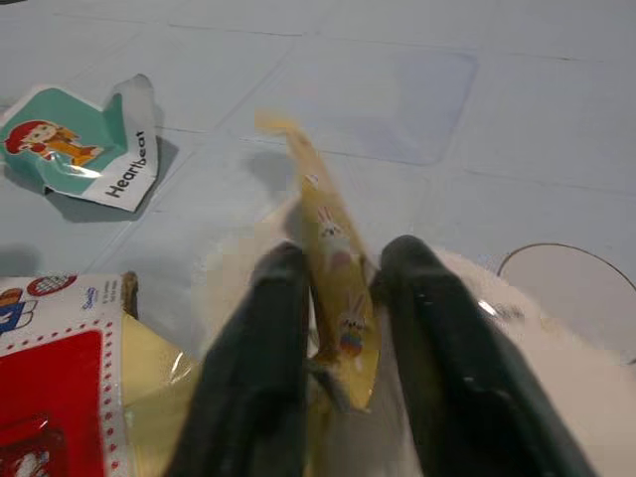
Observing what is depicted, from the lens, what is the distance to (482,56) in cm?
25.1

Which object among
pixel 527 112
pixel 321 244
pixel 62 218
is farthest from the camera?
pixel 527 112

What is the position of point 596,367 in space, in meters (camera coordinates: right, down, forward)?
(0.087, 0.042, 0.124)

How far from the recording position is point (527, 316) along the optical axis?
13.6 centimetres

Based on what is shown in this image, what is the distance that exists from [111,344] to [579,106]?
9.75 inches

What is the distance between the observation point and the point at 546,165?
0.187 m

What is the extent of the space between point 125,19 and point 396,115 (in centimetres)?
22.6

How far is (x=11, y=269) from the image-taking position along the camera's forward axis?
160 mm

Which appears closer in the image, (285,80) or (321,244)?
(321,244)

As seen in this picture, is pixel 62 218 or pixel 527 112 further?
pixel 527 112

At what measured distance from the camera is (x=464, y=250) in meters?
0.156

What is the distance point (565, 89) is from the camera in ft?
0.741

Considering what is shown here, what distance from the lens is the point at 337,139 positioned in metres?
0.203

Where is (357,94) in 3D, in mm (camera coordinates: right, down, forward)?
(23, -79, 229)

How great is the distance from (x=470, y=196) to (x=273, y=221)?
0.086 meters

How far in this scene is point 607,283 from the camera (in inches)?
5.76

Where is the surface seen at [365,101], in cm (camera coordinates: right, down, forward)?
(2.7, -7.3, 22.4)

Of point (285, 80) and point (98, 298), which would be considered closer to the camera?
point (98, 298)

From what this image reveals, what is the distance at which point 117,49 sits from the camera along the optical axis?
0.272 meters

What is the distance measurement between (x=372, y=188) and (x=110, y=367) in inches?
4.79

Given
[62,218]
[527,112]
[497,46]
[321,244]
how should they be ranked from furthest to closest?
[497,46] → [527,112] → [62,218] → [321,244]

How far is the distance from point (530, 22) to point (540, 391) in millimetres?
295

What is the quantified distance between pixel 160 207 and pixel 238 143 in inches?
2.04
